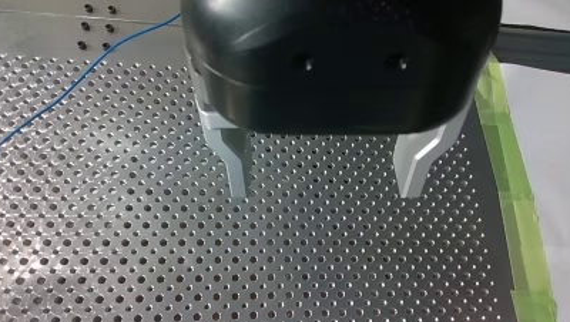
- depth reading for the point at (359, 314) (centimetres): 48.3
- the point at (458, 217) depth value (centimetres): 54.7
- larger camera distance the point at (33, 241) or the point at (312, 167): point at (312, 167)
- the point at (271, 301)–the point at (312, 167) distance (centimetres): 17.1
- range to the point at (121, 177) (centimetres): 50.5
